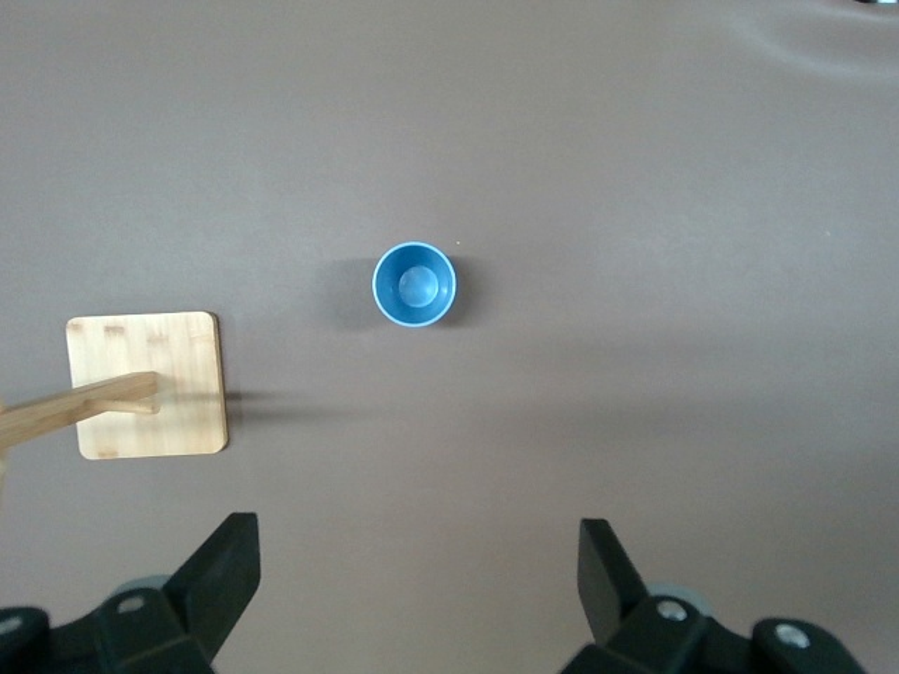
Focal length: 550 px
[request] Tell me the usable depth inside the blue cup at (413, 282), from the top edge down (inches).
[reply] ~2.2 in
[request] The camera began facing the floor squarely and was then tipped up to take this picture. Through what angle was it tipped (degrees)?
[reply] ~5 degrees
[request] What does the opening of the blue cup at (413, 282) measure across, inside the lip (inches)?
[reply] ~3.0 in
